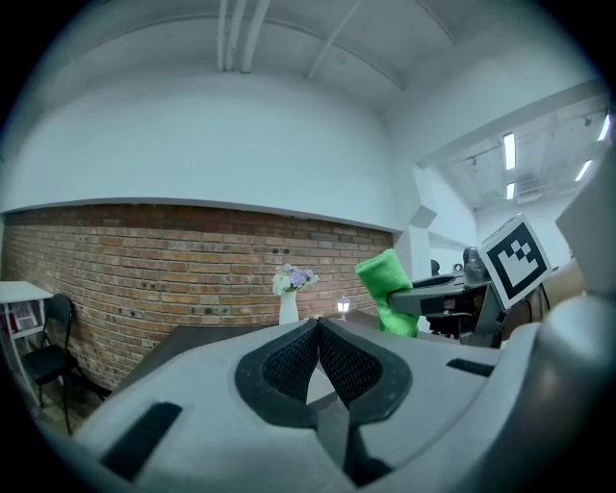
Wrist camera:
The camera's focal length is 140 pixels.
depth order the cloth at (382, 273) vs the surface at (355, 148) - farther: The surface at (355, 148).
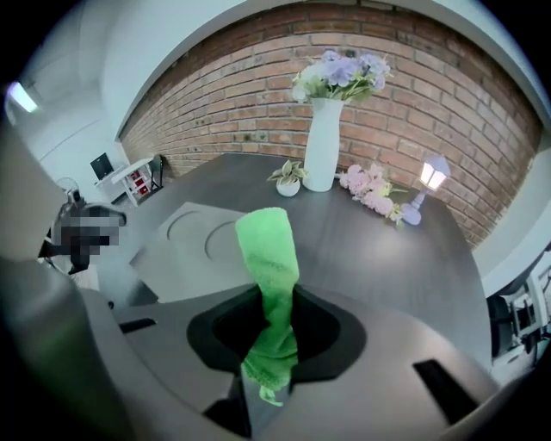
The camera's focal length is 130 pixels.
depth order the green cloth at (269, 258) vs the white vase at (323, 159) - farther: The white vase.
